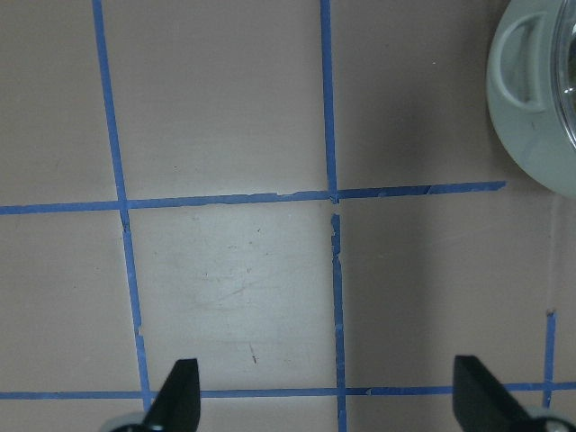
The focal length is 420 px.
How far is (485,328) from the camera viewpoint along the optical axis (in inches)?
18.85

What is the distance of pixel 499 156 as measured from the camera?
44.3 centimetres

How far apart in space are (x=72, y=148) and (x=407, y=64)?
377mm

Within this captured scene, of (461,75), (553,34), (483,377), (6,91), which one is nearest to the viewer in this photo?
(483,377)

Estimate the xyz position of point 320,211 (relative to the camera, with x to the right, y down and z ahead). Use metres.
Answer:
(0.032, -0.004, 0.465)

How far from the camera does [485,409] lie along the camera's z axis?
0.395 feet

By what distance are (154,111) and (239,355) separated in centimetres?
30.0

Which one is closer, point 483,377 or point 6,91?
point 483,377

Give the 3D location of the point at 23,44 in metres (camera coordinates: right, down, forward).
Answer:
(-0.291, -0.186, 0.449)

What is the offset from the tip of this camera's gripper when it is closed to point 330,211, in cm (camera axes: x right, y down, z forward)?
(3.1, -6.2, 30.4)

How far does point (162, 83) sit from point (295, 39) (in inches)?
5.91

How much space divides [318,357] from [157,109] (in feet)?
1.11

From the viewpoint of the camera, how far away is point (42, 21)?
1.456 ft

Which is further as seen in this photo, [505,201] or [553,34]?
[505,201]

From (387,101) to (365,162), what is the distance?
0.222 ft

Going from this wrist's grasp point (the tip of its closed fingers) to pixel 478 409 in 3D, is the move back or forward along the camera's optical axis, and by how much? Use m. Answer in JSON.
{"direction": "back", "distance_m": 0.035}

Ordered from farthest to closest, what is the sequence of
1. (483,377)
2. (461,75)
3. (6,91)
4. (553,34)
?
(6,91)
(461,75)
(553,34)
(483,377)

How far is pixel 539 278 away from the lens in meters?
0.47

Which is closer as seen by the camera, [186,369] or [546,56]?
[186,369]

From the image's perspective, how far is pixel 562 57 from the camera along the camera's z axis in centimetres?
30.6

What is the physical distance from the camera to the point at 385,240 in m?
0.47

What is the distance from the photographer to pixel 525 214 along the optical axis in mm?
453

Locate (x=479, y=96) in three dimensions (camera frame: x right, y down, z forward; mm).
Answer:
(195, -124, 434)

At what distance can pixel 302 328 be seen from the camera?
1.609ft

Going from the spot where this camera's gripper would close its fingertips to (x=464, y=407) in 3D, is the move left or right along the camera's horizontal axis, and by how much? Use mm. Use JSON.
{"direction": "right", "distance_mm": 45}

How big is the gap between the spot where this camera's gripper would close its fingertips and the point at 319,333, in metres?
0.34

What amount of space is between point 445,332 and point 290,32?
37.5 cm
